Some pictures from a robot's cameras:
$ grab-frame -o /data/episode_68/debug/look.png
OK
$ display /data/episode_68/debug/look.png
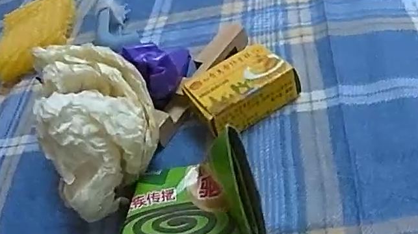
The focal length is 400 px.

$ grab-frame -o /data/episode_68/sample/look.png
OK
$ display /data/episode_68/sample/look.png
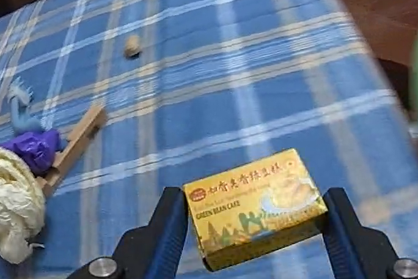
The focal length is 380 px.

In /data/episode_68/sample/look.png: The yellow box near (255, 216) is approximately forty millimetres in width.
